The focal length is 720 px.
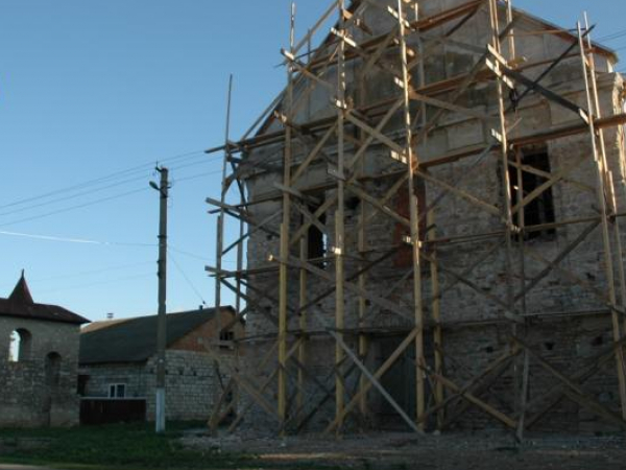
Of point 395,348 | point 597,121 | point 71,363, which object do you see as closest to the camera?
point 597,121

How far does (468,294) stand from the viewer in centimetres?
1487

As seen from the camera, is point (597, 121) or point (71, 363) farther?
point (71, 363)

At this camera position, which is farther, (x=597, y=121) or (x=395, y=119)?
(x=395, y=119)

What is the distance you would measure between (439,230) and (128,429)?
41.7 feet

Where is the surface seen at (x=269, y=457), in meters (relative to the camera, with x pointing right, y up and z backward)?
(-0.70, -3.60, -11.77)

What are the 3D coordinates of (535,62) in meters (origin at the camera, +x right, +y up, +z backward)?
(4.77, 3.70, -15.40)

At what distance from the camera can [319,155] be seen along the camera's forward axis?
17737 mm

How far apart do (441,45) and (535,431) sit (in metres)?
8.71

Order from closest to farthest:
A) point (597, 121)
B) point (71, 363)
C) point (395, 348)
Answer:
1. point (597, 121)
2. point (395, 348)
3. point (71, 363)

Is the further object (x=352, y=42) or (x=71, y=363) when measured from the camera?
(x=71, y=363)

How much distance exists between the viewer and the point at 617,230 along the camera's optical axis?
13145 millimetres

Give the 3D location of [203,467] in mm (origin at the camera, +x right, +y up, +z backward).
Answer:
(-1708, -3633, -11374)

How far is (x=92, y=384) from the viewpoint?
32938 mm

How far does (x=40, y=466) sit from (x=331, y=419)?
622cm

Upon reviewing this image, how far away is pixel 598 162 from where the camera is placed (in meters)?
13.2

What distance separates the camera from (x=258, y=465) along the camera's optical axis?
11.2m

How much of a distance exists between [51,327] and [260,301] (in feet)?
42.0

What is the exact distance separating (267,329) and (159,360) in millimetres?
4447

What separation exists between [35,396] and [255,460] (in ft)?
57.8

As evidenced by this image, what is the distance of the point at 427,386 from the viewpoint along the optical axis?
15013 millimetres

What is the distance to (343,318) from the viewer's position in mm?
16267

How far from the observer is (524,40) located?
51.8ft
